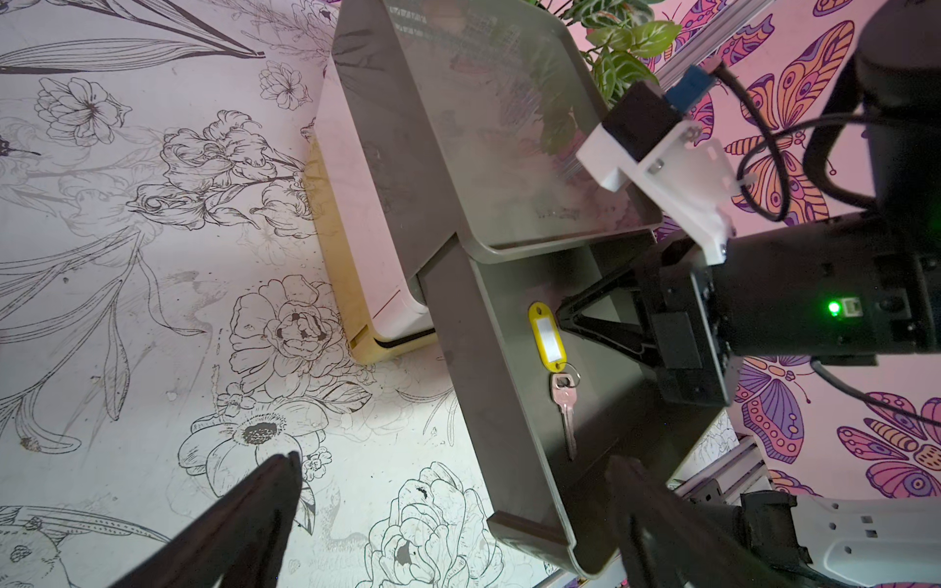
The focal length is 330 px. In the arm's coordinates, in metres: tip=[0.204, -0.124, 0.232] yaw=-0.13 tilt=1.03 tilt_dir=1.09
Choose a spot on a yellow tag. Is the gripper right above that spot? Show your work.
Yellow tag: at (540, 315)
Where the gripper would land: (316, 470)
Offset right in the image ≈ 0.110 m
Offset up in the image ≈ 0.094 m
Image right, in the arm's axes = (cos(yaw), sin(yaw)) = (cos(-0.13), sin(-0.13)) = (0.992, -0.130)
Image up, in the arm's axes = (-sin(yaw), cos(yaw)) = (0.130, 0.992)
Move = offset right × image right + offset up × image up = 0.110 × (0.992, -0.130) + 0.094 × (0.130, 0.992) = (0.121, 0.079) m
Target = tip + move = (0.204, -0.124) + (0.121, 0.079) = (0.325, -0.045) m
Length of the move = √(0.121² + 0.079²) = 0.145 m
Lined up (within 0.02 m)? 0.145 ≥ 0.02, so no
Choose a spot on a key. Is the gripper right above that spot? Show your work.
Key: at (563, 390)
Where the gripper would land: (316, 470)
Offset right in the image ≈ 0.127 m
Offset up in the image ≈ 0.046 m
Image right, in the arm's axes = (cos(yaw), sin(yaw)) = (cos(-0.13), sin(-0.13)) = (0.992, -0.130)
Image up, in the arm's axes = (-sin(yaw), cos(yaw)) = (0.130, 0.992)
Move = offset right × image right + offset up × image up = 0.127 × (0.992, -0.130) + 0.046 × (0.130, 0.992) = (0.132, 0.029) m
Target = tip + move = (0.204, -0.124) + (0.132, 0.029) = (0.336, -0.095) m
Length of the move = √(0.132² + 0.029²) = 0.135 m
Lined up (within 0.02 m)? 0.135 ≥ 0.02, so no
